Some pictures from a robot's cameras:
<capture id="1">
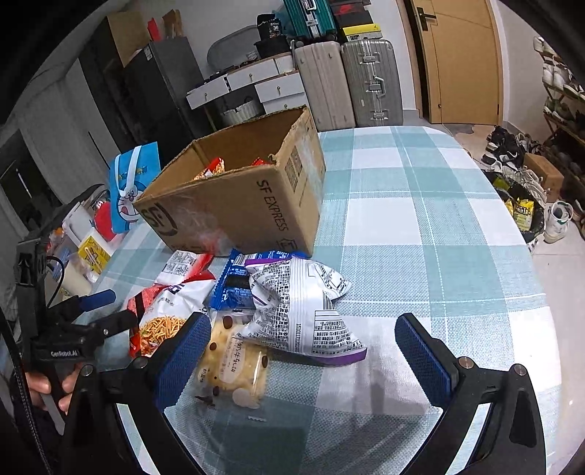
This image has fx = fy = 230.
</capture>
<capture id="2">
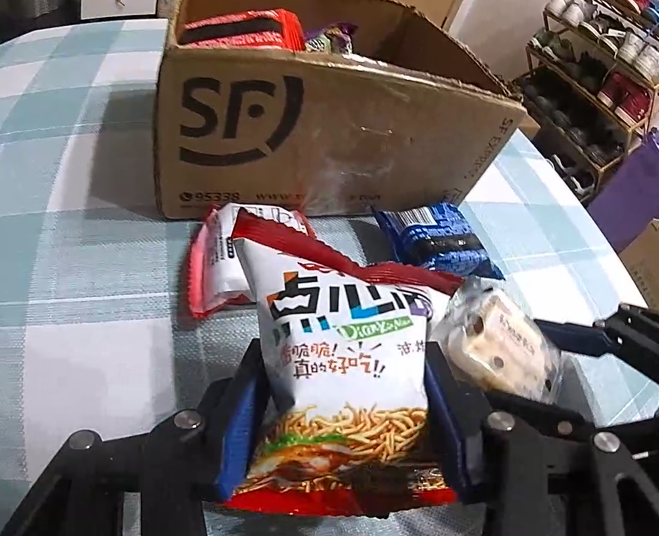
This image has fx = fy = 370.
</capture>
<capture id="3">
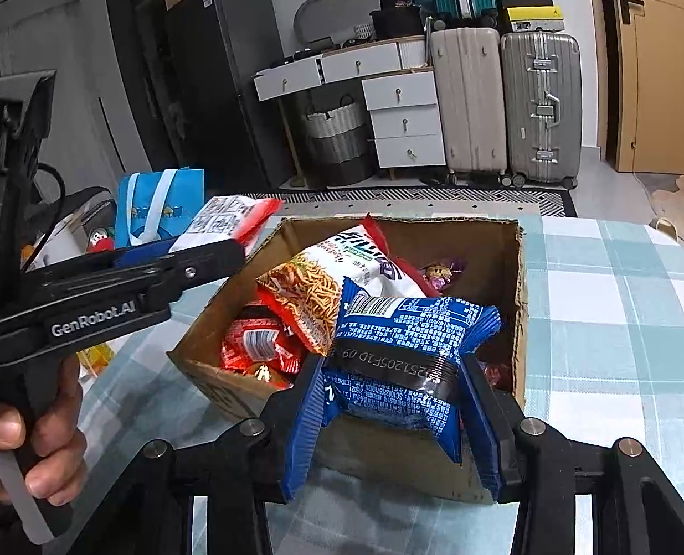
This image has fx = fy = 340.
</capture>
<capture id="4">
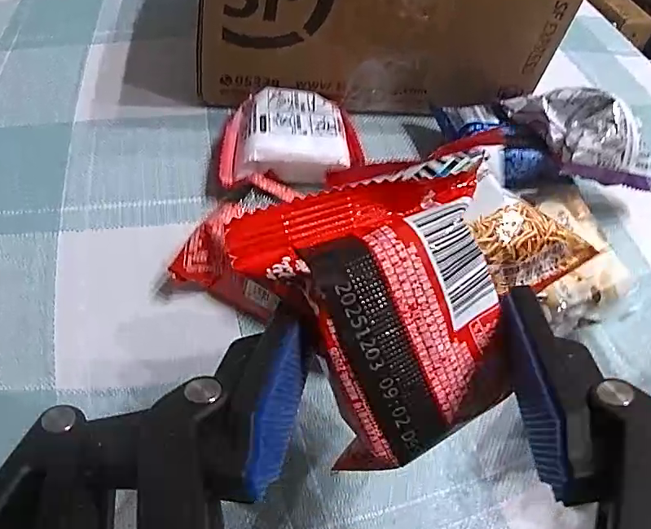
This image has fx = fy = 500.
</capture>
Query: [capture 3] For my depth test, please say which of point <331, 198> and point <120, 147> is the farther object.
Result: Point <120, 147>
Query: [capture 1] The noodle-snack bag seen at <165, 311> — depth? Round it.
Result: About 16 centimeters
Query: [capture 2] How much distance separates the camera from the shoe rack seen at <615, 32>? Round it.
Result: About 117 centimeters
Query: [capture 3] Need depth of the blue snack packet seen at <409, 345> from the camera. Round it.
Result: About 11 centimeters
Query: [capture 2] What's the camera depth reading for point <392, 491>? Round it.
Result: About 9 centimeters
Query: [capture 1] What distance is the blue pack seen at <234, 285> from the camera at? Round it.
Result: About 19 centimeters
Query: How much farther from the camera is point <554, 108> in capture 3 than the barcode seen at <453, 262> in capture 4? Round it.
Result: 108 centimeters
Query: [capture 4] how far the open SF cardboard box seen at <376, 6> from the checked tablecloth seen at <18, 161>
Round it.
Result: About 26 centimeters
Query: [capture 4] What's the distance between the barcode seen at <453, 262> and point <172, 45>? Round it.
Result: About 37 centimeters
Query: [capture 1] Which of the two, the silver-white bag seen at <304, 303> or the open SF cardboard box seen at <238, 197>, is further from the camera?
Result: The open SF cardboard box
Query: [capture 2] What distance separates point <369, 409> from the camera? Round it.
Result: About 9 centimeters
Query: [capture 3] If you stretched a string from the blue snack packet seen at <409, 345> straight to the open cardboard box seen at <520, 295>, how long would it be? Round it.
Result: About 9 centimeters
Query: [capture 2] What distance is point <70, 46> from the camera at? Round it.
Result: About 36 centimeters
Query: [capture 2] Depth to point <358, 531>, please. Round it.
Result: About 16 centimeters
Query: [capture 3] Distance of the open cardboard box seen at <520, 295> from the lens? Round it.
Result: About 16 centimeters
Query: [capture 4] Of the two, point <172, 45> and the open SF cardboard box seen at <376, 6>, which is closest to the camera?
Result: The open SF cardboard box seen at <376, 6>
